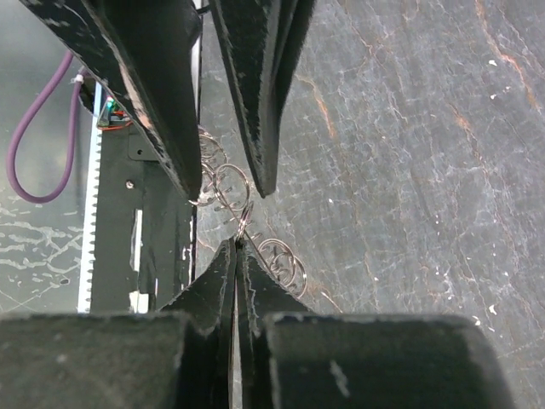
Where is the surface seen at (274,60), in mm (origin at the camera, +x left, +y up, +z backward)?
(0, 40, -103)

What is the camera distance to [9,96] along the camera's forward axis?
42.4cm

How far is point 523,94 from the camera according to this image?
0.501 meters

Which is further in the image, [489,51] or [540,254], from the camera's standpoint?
[489,51]

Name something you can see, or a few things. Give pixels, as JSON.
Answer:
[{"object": "keyring", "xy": [279, 256]}]

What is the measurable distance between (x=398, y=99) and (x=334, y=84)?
0.083 meters

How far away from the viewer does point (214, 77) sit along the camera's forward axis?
46.0 centimetres

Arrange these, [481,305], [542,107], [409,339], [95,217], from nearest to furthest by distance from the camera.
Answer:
[409,339] < [95,217] < [481,305] < [542,107]

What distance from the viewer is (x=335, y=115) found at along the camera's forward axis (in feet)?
1.540

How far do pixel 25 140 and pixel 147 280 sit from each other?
227mm

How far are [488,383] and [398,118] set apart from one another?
48.3cm

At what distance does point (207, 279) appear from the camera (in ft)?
0.329

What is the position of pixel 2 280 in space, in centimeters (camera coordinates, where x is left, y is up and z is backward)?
(30.7, -8.7, -39.1)

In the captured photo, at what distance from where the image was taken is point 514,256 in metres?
0.465

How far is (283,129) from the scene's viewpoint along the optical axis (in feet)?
1.506

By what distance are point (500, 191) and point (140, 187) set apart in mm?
438

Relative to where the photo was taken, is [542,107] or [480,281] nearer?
[480,281]

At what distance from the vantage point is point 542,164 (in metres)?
0.488
